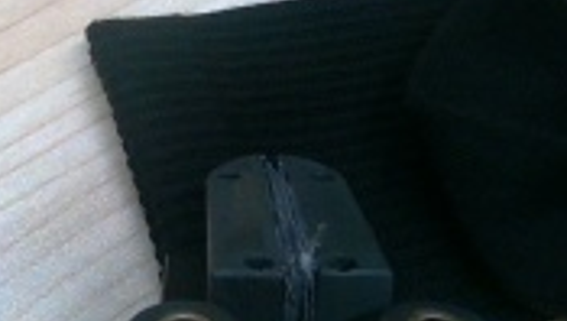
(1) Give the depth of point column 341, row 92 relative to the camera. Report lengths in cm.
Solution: 12.4 centimetres
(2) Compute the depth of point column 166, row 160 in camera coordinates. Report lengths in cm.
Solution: 10.9 centimetres
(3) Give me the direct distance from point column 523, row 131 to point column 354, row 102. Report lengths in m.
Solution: 0.027 metres
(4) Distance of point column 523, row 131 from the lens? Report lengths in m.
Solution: 0.114 metres
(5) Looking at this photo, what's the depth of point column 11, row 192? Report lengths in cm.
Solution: 11.6 centimetres
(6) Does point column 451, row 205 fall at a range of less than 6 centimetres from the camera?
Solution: no
